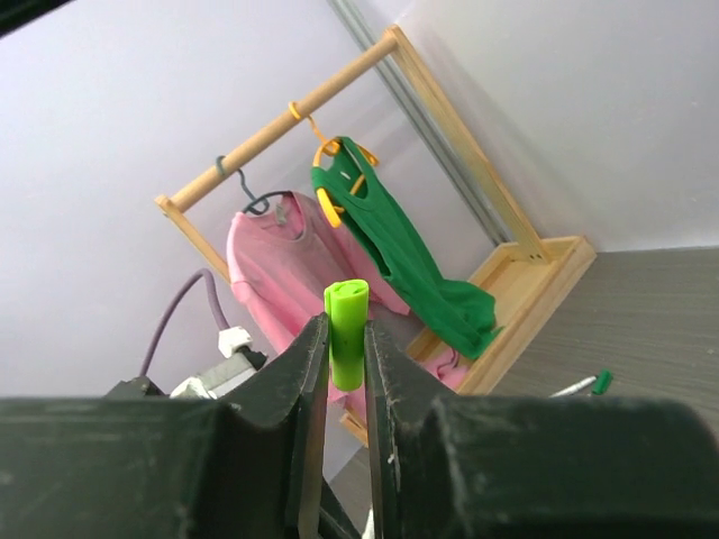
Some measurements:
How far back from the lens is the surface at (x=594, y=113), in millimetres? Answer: around 694 millimetres
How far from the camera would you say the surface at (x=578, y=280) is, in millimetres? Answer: around 840 millimetres
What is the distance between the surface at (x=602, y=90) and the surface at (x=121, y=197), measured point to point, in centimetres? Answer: around 78 centimetres
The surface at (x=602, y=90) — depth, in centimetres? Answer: around 66 centimetres
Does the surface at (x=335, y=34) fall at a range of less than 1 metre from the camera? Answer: yep
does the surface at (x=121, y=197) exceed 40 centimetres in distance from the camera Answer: yep
